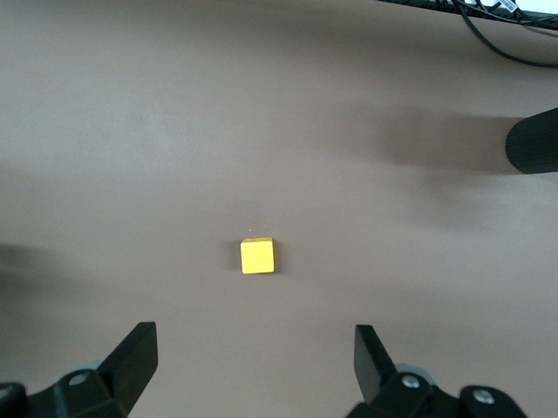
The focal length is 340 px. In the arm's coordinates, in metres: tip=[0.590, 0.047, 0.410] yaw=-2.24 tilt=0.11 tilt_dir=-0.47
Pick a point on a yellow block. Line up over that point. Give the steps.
Yellow block: at (256, 250)
Going straight down, the gripper lands at: (278, 242)
Offset right in the picture ≈ -0.032 m
Offset up in the picture ≈ -0.006 m
Picture right, in the arm's axes = (cos(yaw), sin(yaw)) = (cos(-2.24), sin(-2.24)) = (-0.620, -0.784)
Picture up, in the arm's axes = (-sin(yaw), cos(yaw)) = (0.784, -0.620)
Move = offset right × picture right + offset up × picture up = -0.032 × (-0.620, -0.784) + (-0.006) × (0.784, -0.620) = (0.015, 0.029) m
New position = tip + move = (0.590, 0.047) + (0.015, 0.029) = (0.605, 0.076) m
Length of the move = √(0.015² + 0.029²) = 0.033 m
Already lined up (within 0.02 m)? 0.033 ≥ 0.02, so no
